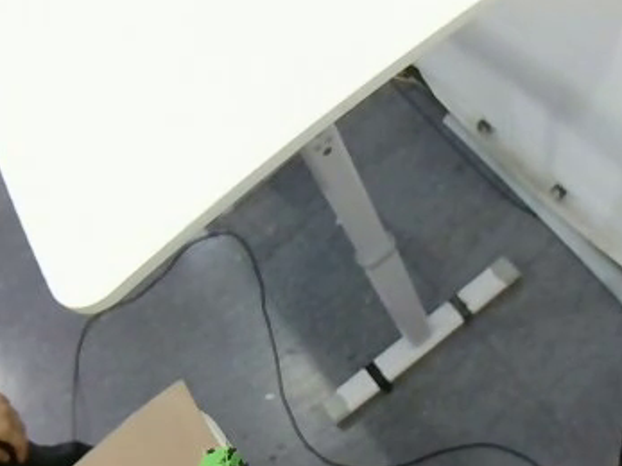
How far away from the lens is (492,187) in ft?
4.809

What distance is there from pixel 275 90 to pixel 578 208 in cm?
91.7

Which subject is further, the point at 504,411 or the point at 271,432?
the point at 271,432

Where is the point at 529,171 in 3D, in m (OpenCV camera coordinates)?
(0.483, -0.144, 1.382)

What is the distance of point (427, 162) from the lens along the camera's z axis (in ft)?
5.111

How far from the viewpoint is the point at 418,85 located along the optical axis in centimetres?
168.1

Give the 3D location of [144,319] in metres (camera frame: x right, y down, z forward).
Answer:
(-0.430, 0.217, 1.616)

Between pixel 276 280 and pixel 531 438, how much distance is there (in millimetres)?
694

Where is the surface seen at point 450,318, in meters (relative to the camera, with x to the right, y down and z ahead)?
(0.293, 0.177, 1.328)

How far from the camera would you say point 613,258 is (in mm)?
1222

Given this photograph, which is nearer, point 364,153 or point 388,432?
point 388,432

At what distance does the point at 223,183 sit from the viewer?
1.763ft

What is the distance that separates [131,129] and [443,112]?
1.149 m

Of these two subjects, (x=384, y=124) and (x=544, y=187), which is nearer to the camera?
(x=544, y=187)

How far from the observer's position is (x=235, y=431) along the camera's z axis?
139.4 cm

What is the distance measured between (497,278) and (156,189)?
0.956m

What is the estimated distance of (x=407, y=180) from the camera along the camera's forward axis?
5.100ft

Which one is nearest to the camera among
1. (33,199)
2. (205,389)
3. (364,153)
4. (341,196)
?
(33,199)

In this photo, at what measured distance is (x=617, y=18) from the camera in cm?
76.7

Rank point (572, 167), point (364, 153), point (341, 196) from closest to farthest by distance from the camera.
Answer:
point (341, 196) < point (572, 167) < point (364, 153)

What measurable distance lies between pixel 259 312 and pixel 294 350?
0.138 metres

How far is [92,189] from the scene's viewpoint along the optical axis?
0.589 metres

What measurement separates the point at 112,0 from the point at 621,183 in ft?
2.807
